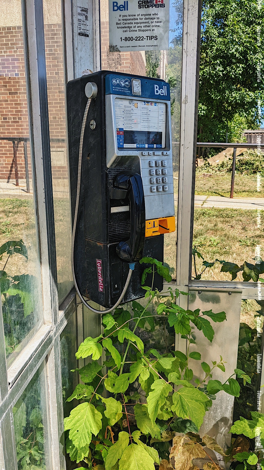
Prompt: How far off is the payphone seen at (119, 181) from whoever took this picture? Use a full sentence.
Response: Seen from the camera, the payphone seen at (119, 181) lies at a depth of 1170 mm.

Prompt: What is the maximum extent of the payphone seen at (119, 181)? Use a full sentence.
Response: Measured end to end, the payphone seen at (119, 181) is approximately 549 mm.

Prompt: Could you tell me the width of the payphone seen at (119, 181)? Use a full sentence.
Response: The width across the payphone seen at (119, 181) works out to 237 mm.

Prompt: Next: overall length of the black telephone receiver seen at (136, 216). Use a full sentence.
Response: Based on the photo, the length of the black telephone receiver seen at (136, 216) is estimated at 203 mm.

Prompt: What's the camera's distance to the black telephone receiver seen at (136, 216)? Use a full sentence.
Response: Seen from the camera, the black telephone receiver seen at (136, 216) lies at a depth of 1171 mm.

